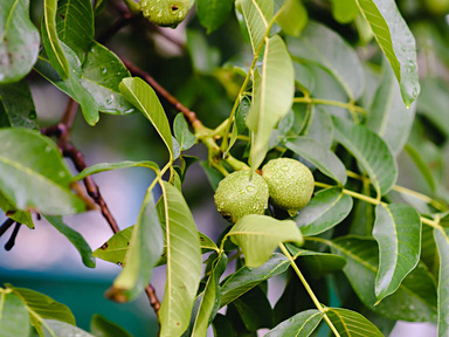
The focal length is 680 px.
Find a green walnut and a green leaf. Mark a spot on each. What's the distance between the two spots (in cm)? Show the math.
Green walnut: pixel (288, 184), depth ≈ 55.8 cm
Green leaf: pixel (178, 263), depth ≈ 47.5 cm
Difference in the image plane ≈ 9.6 cm
Depth difference = 55.8 − 47.5 = 8.3 cm
Straight-line distance = √(difference in the image plane² + depth difference²) = √(9.6² + 8.3²) = 12.7 cm
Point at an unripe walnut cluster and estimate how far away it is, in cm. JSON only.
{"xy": [264, 188], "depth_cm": 54.1}
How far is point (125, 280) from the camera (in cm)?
40.6
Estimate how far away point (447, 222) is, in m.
0.640
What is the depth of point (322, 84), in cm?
75.3
